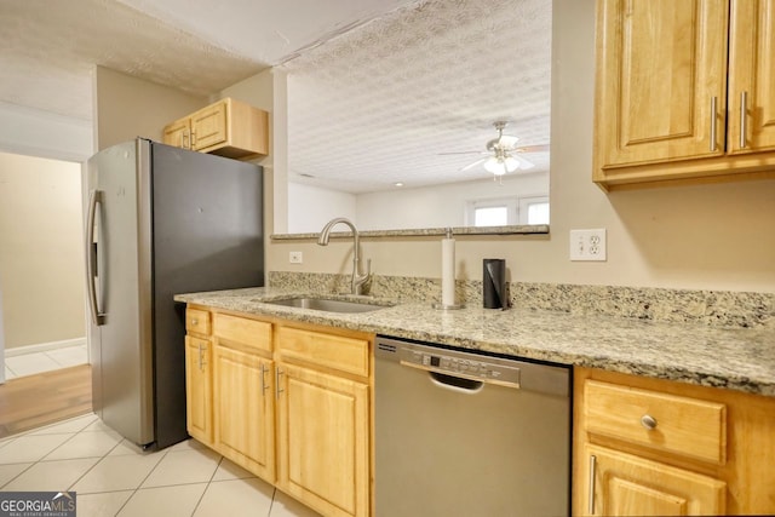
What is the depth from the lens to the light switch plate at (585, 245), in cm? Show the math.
Edges: (569, 244), (606, 244)
Physical span across the line of sight: about 13.8 cm
Span in pixels = 606 - 569 = 37 px
Focal length: about 370 px
Distance from the camera = focal length * physical span / span in pixels = 370 * 13.8 / 37 = 138.0 cm
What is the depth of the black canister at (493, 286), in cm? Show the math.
Edges: (495, 258), (495, 308)
Physical span across the line of sight: about 20.0 cm
Span in pixels = 308 - 258 = 50 px
Distance from the camera = focal length * physical span / span in pixels = 370 * 20.0 / 50 = 148.0 cm
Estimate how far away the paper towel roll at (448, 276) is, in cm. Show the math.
Edges: (448, 237), (448, 308)
Physical span across the line of sight: about 29.4 cm
Span in pixels = 308 - 237 = 71 px
Distance from the camera = focal length * physical span / span in pixels = 370 * 29.4 / 71 = 153.2 cm
